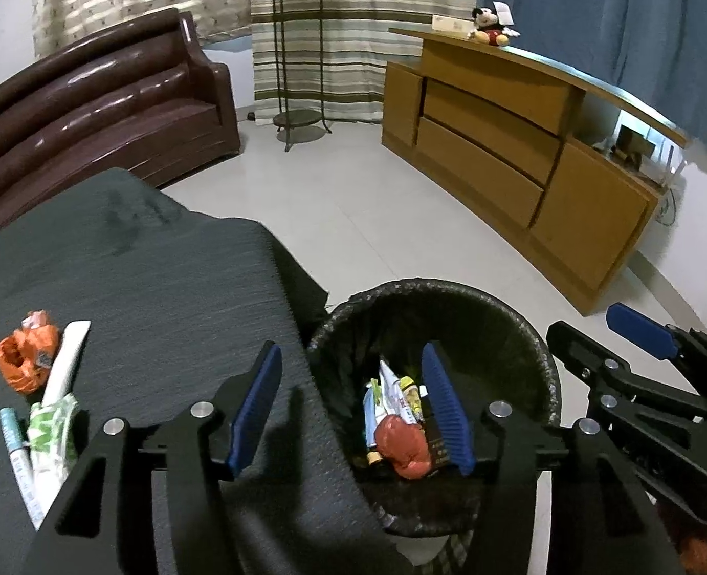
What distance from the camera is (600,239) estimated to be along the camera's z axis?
2.308ft

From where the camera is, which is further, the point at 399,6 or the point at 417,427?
the point at 399,6

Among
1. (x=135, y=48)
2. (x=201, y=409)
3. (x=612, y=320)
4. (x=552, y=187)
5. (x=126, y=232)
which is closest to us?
(x=201, y=409)

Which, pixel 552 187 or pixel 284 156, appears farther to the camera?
pixel 284 156

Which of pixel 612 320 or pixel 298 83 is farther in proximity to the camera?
pixel 298 83

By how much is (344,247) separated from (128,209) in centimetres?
83.1

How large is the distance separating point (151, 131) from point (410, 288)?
149.9cm

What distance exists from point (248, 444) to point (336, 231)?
109.9 cm

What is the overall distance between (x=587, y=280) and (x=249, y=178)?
4.826ft

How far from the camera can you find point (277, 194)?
1.309 metres

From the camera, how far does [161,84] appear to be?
1291mm

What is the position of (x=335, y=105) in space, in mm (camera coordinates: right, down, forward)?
(-111, -1130, 1737)

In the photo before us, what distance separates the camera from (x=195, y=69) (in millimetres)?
1278

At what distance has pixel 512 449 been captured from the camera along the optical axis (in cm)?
6.1

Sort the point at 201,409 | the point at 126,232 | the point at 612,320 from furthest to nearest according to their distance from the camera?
the point at 126,232 > the point at 612,320 > the point at 201,409

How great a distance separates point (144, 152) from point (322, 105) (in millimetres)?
1024

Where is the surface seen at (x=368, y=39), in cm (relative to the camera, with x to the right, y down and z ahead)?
(8.8, -142.7, 140.7)

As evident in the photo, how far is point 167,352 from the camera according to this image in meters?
0.149

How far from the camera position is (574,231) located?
786 millimetres

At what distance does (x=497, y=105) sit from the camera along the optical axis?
84.0cm

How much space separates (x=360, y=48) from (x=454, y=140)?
95.1 cm

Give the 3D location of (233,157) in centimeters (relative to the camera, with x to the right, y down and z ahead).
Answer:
(-66.6, -71.1, 155.0)

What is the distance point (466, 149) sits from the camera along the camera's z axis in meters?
1.078
